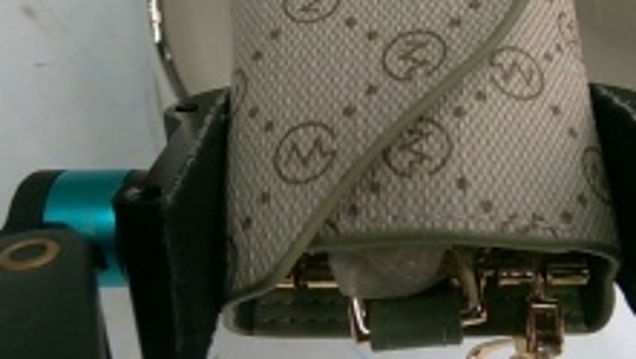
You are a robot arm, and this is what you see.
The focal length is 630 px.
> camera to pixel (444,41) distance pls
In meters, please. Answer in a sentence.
Pixel (444,41) is at a depth of 0.089 meters.
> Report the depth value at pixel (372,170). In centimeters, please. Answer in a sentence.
The z-distance from the camera to pixel (372,170) is 8.6 centimeters.
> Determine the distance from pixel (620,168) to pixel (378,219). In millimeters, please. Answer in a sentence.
The actual distance between pixel (620,168) and pixel (378,219) is close to 38 millimeters.
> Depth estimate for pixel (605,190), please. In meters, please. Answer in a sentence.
Pixel (605,190) sits 0.090 meters from the camera.
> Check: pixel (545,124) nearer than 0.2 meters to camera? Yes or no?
yes
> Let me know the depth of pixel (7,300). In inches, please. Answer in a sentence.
Relative to the camera, pixel (7,300) sits at a depth of 2.6 inches.
